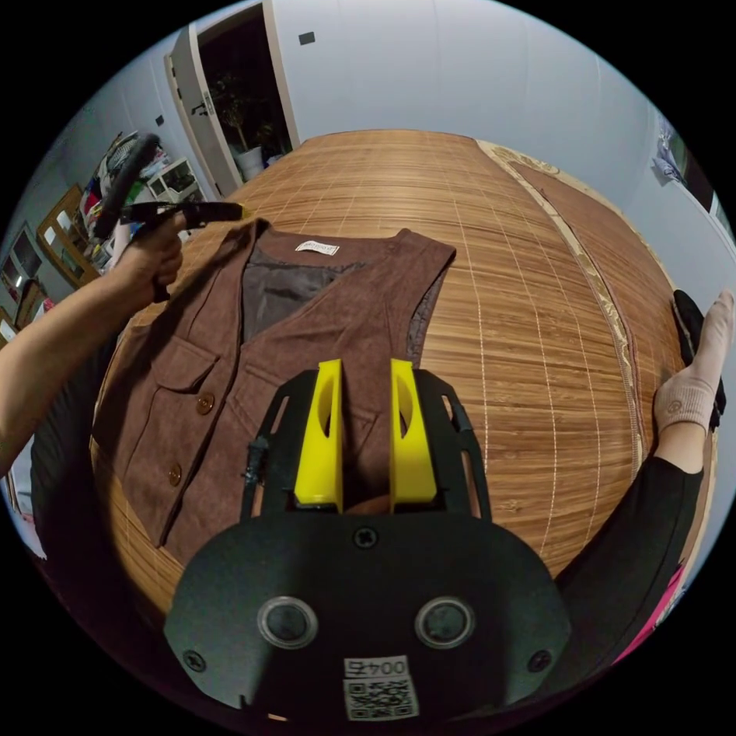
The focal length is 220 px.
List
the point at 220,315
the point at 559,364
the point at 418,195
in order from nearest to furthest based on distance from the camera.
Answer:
the point at 559,364 < the point at 220,315 < the point at 418,195

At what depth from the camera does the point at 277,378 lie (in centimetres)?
20.1

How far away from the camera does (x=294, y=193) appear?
1.313 ft

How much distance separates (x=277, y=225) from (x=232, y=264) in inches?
4.97

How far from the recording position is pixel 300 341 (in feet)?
0.705

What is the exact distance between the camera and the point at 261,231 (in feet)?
1.048

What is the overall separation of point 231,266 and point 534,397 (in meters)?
0.431

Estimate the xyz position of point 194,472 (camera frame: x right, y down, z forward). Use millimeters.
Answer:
(-180, 106, 167)

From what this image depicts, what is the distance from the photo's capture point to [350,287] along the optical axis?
235 mm

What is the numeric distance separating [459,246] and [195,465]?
0.425 meters

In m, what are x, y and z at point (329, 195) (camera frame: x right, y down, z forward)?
(-0.081, -0.362, 0.371)

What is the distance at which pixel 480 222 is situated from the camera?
11.67 inches

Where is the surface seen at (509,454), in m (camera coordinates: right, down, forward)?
(0.127, 0.076, 0.160)

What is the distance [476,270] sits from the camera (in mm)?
248

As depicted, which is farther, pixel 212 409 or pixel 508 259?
pixel 508 259

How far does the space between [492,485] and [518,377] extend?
4.26 inches

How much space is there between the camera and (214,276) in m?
0.273

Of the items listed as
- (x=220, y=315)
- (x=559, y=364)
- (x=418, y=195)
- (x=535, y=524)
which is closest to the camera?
(x=535, y=524)

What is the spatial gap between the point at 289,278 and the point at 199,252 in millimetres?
294

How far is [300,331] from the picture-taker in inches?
8.64

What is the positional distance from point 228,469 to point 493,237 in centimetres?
46.5

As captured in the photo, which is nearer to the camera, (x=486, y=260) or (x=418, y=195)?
(x=486, y=260)
